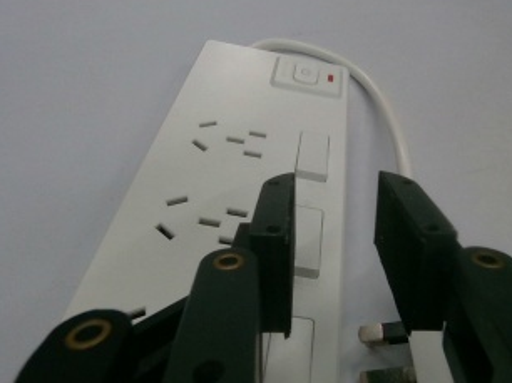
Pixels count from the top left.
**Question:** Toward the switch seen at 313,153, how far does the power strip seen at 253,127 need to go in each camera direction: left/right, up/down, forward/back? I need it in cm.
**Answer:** right: 2.8 cm; down: 1.2 cm; back: 0.5 cm

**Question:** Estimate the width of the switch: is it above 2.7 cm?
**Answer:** no

